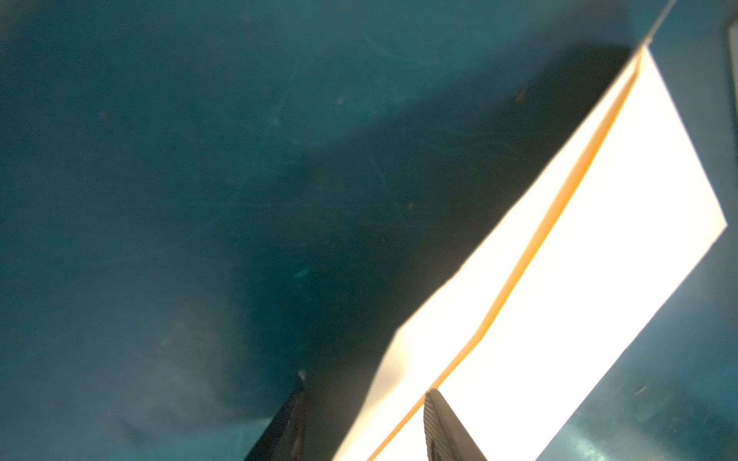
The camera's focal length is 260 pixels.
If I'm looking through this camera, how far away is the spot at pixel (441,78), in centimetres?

7.1 cm.

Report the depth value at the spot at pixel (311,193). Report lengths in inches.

2.8 in.

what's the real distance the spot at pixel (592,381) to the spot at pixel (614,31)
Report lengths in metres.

0.149 m.

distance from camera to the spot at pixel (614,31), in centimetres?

7.8 cm.

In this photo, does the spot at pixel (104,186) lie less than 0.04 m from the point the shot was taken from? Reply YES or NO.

NO.

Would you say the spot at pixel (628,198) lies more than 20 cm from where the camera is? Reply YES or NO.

NO.

